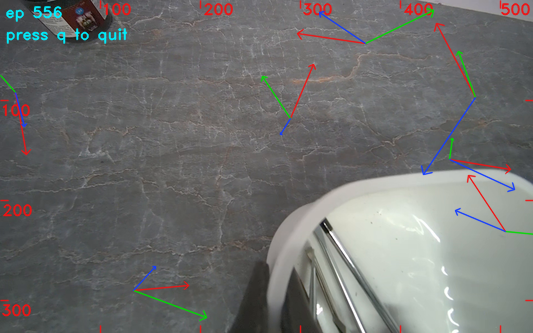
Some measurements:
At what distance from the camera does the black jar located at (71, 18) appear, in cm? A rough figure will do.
21
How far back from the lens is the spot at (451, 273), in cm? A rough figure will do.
12
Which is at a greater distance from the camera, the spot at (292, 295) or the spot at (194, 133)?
spot at (194, 133)
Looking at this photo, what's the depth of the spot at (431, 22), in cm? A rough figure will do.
29
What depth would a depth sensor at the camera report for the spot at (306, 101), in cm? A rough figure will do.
22
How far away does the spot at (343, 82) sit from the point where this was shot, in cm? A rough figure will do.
24
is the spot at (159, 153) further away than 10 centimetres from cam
yes
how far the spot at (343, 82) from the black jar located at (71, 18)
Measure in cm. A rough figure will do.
32
